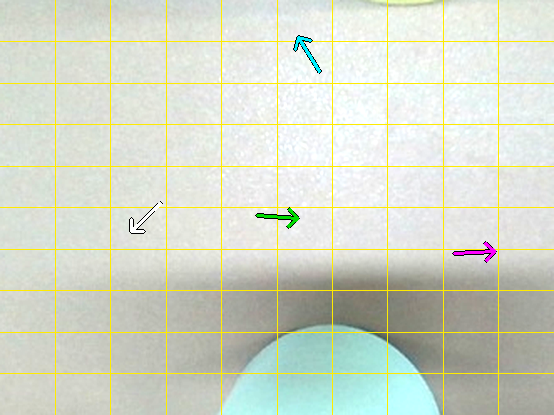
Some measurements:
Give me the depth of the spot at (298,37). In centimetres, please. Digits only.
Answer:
19.2
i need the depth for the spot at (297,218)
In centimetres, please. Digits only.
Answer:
19.1
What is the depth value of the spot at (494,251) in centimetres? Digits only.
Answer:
18.1
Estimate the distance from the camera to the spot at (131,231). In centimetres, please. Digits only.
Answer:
20.1
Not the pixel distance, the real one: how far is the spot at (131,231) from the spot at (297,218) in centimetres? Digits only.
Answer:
5.0
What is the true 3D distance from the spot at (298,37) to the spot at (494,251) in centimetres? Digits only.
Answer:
8.3
